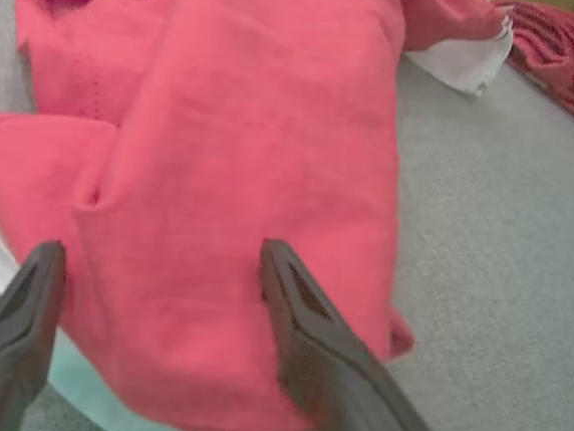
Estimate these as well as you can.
Q1. How far away does the red cloth at [211, 215] sit from the point where this was shot?
A: 0.112 metres
B: 0.219 metres
A1. A

Q2. Given 0.06 metres, is the spot at pixel [371, 265] nearer the camera than that?
A: Yes
B: No
A2. B

Q3. I want to know how far the spot at pixel [453, 39] is from the red cloth at [211, 215].
A: 0.268 metres
B: 0.495 metres
C: 0.915 metres
A3. A

Q4. Can you tell how far the spot at pixel [355, 407] is from the camera?
A: 0.042 metres
B: 0.073 metres
C: 0.221 metres
D: 0.127 metres
A4. B

Q5. Tell me the distance between the camera and the spot at pixel [147, 34].
A: 0.181 metres
B: 0.088 metres
C: 0.043 metres
A5. A

